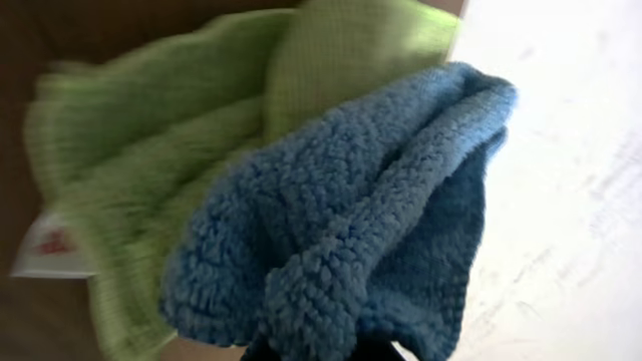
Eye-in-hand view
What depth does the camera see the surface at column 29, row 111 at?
It's roughly 7.0 cm from the lens.
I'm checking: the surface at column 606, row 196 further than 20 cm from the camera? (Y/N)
Y.
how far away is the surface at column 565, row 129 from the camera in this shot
The depth is 24.3 cm.
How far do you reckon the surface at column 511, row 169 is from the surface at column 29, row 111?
~31.4 cm
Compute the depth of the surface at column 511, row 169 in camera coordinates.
The depth is 28.5 cm.
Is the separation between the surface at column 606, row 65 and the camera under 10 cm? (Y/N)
N.
